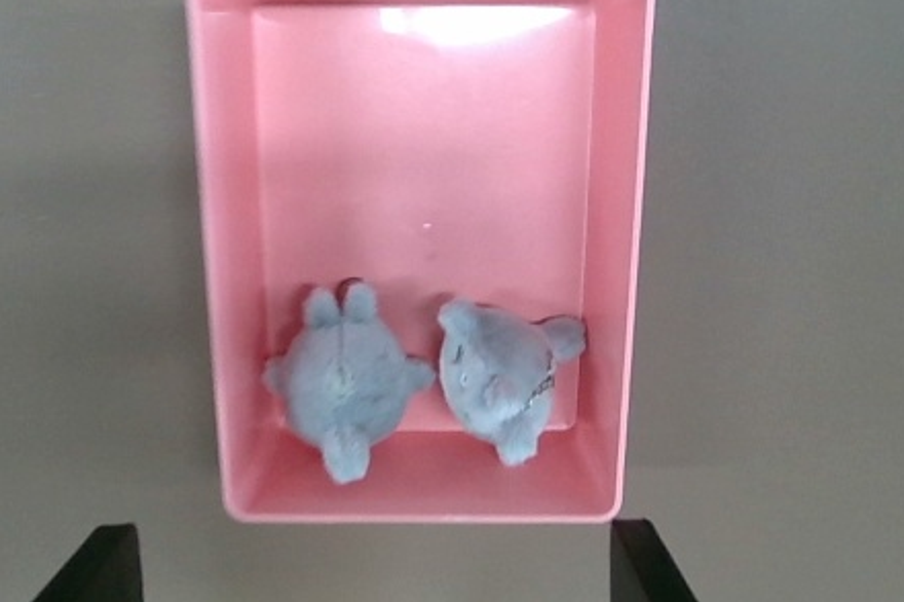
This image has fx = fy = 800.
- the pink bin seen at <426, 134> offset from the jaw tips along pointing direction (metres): 0.370
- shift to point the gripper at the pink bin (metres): right 0.013; up 0.090
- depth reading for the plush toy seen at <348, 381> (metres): 0.493
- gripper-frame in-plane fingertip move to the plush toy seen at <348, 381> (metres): left 0.035; down 0.062
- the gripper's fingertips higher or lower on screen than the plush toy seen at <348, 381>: lower
